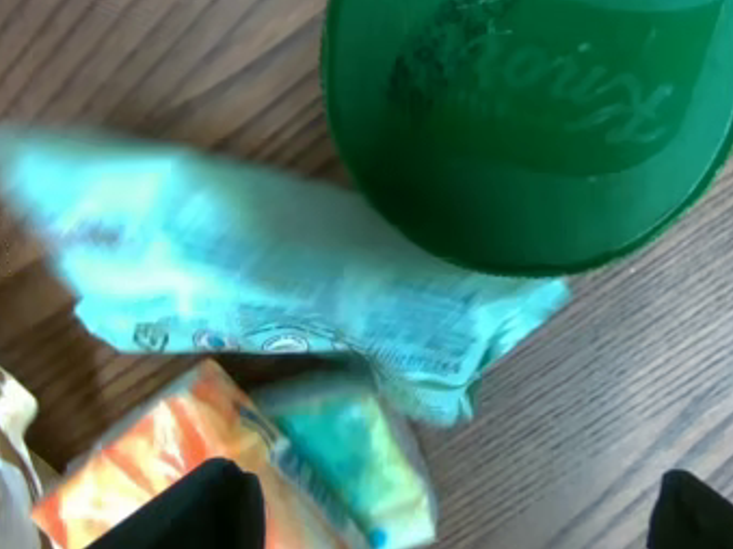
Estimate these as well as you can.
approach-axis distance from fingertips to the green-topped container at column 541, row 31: 3.7 centimetres
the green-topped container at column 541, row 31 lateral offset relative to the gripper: 1.4 centimetres right
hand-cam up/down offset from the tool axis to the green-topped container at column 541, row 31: 5.6 centimetres up
